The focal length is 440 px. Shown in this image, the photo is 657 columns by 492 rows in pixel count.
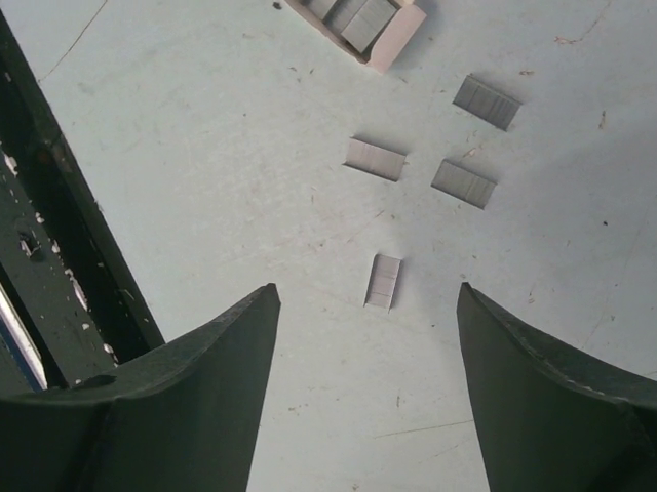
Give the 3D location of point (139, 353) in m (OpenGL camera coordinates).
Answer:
(-0.108, -0.062, -0.266)

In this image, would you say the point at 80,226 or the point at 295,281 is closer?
the point at 295,281

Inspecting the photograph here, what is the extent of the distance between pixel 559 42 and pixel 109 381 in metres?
0.192

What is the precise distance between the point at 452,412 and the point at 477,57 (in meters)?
0.171

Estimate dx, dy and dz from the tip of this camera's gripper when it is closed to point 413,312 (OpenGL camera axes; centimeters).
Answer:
(2.9, -1.6, -6.6)

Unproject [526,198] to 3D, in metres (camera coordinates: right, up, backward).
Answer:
(0.088, 0.021, -0.188)

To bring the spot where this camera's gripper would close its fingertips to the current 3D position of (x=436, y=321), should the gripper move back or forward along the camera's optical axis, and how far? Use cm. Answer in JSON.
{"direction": "forward", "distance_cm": 6.4}

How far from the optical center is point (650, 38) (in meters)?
0.161

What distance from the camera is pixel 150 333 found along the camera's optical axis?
0.262m

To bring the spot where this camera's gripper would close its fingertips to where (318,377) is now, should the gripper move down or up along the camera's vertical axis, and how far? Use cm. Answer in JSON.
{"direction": "down", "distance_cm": 5.3}

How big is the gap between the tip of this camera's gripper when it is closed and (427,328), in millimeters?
79

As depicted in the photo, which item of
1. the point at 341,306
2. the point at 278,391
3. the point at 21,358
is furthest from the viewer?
the point at 21,358

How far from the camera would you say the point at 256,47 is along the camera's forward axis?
202 mm

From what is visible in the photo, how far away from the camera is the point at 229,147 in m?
0.217

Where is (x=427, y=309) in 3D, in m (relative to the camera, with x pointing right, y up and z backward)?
(0.049, -0.031, -0.212)

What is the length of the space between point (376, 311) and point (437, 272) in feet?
0.120

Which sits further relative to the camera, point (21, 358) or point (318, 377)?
point (21, 358)

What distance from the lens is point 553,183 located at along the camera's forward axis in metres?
0.184

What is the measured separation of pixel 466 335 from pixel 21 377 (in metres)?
0.275

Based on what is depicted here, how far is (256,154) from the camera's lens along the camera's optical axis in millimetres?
215

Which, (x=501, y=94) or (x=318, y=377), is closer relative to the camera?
(x=501, y=94)

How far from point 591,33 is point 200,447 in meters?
0.196

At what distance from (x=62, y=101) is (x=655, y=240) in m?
0.289

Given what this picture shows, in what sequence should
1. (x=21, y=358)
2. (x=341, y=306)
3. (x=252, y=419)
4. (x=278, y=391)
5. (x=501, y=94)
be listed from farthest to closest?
(x=21, y=358) → (x=278, y=391) → (x=341, y=306) → (x=501, y=94) → (x=252, y=419)

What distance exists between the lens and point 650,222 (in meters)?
0.177

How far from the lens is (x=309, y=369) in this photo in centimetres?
23.8

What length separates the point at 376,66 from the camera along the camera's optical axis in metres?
0.177
